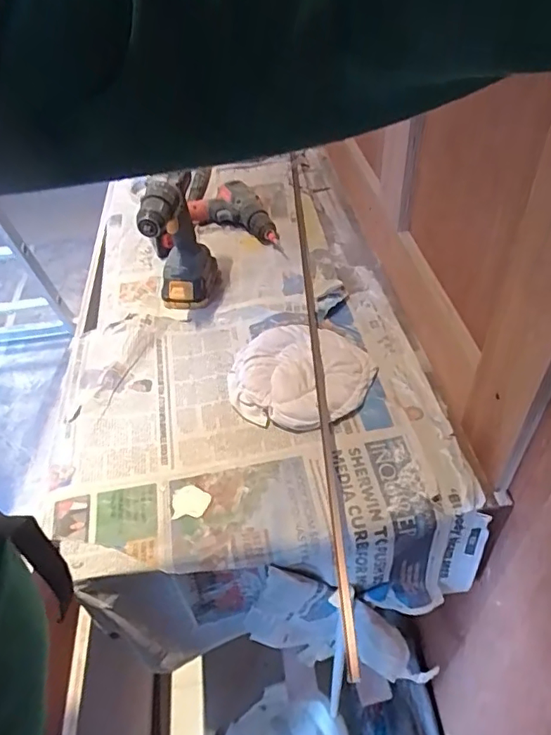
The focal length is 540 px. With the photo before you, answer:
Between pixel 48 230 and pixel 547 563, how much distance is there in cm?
205.5

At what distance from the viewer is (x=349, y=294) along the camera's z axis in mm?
882

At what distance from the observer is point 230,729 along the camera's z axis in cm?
112.3

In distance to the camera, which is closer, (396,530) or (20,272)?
(396,530)

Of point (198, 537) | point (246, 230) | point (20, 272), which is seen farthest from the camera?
point (20, 272)

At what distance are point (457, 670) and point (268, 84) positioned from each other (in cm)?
101.7

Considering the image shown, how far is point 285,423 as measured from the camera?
0.710 metres

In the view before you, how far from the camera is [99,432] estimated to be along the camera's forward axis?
0.717 meters

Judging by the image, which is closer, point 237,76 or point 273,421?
point 237,76

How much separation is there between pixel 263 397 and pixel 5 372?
1439mm

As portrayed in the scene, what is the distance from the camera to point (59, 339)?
190.5 cm

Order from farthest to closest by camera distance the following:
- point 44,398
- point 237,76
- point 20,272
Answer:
point 20,272, point 44,398, point 237,76

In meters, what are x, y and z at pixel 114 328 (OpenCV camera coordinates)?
(-0.250, -0.060, 0.833)

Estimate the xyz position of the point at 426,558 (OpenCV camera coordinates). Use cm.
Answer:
(18.6, 23.6, 66.9)

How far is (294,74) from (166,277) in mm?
685

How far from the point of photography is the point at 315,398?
2.358 ft

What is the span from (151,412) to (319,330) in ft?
0.892

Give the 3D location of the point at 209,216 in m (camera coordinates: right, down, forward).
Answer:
(-0.127, -0.289, 1.028)

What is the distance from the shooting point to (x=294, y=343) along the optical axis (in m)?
0.791

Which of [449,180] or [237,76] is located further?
[449,180]

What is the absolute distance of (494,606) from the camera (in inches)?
28.26

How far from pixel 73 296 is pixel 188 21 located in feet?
6.716

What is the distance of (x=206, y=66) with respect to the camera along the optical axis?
0.220m
